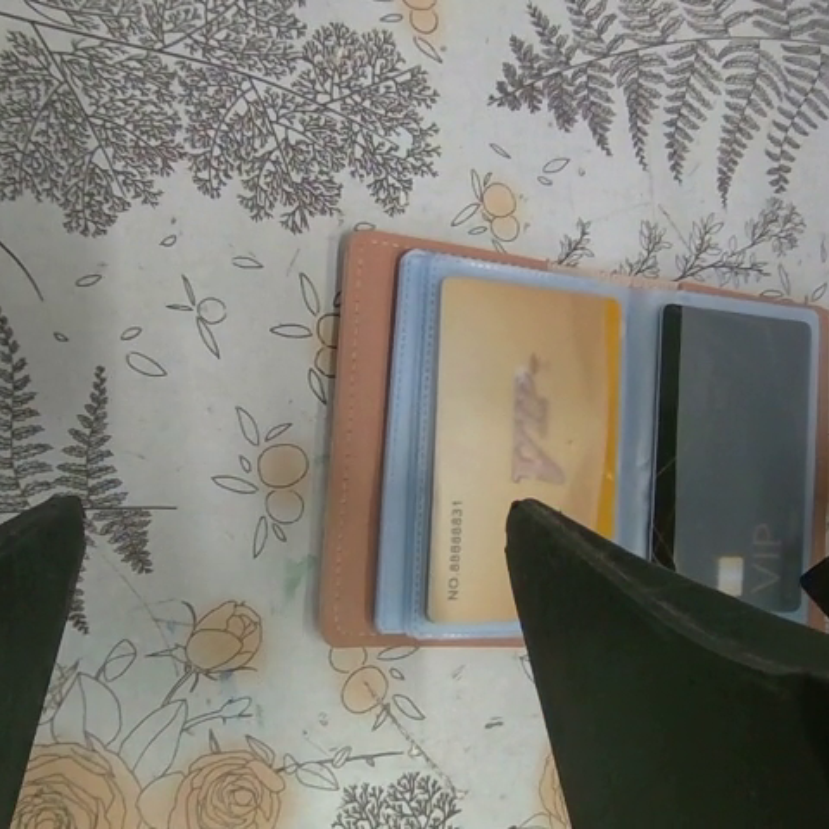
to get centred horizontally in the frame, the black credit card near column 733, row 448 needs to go left.
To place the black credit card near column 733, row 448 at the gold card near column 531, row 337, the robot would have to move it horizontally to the left in the image.
